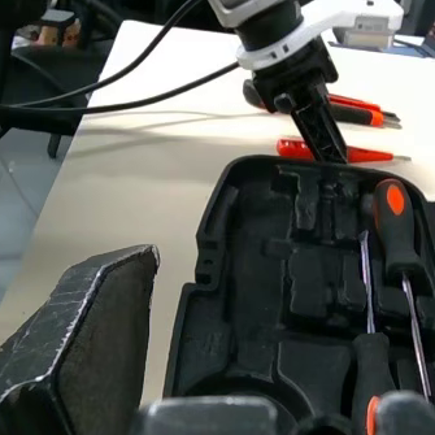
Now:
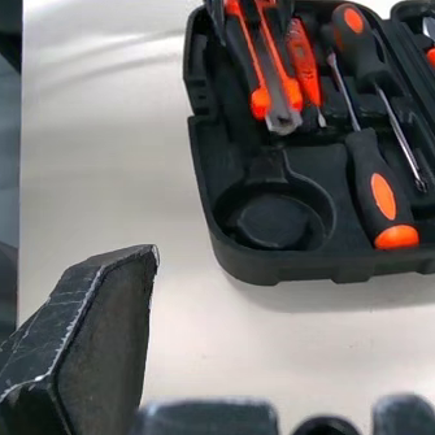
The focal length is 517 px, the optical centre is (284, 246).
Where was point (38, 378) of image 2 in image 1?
on the gripper
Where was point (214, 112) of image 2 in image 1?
[217, 282]
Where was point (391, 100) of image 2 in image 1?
[417, 299]
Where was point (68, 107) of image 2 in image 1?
[77, 238]
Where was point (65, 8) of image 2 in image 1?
[116, 132]
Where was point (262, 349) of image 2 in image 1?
out of view
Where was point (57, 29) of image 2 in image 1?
[100, 152]
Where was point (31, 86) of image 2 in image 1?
[52, 208]
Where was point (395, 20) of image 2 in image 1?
out of view
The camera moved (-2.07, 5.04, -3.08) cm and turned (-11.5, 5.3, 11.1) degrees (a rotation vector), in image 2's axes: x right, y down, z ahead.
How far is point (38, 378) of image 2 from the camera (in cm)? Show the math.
Match in image 1: it moves with the camera, so can't triangulate
Depth ≈ 5.7 cm
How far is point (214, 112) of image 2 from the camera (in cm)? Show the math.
Match in image 1: (217, 282)
Lens distortion: small
Corrected for the turn = (217, 282) rotated by (11.5, -5.3, -11.1) degrees = (166, 195)
Disparity in y = 195 - 112 = 83 px
Pixels from centre = 195 - 246 = -51 px
Depth = (focal length × move down - pixels from centre × move ahead) / disparity = (517 × 5.04 - (-51) × (-3.08)) / 83 = (2605.68 - 157.08) / 83 = 2448.6 / 83 = 29.5 cm
